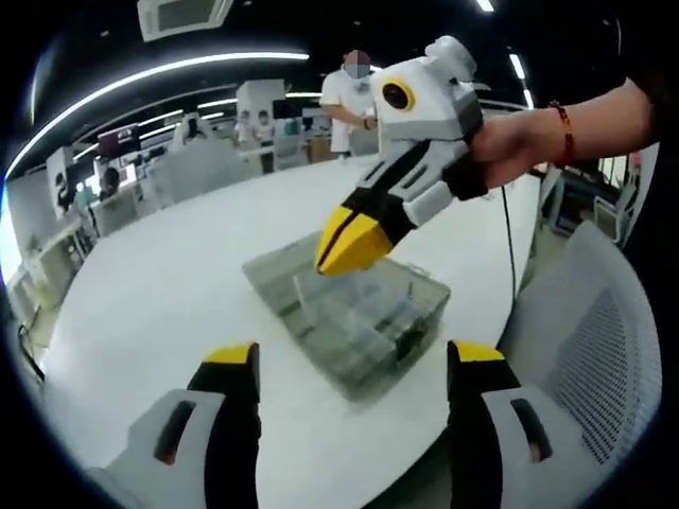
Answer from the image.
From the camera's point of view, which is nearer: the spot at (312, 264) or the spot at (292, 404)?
the spot at (292, 404)
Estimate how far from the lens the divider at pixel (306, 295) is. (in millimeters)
259 mm
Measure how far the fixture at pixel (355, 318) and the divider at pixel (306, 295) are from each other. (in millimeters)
76 mm
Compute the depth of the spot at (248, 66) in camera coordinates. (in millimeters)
3156 mm
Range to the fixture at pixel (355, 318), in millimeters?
210 mm
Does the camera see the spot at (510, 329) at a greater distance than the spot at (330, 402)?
yes
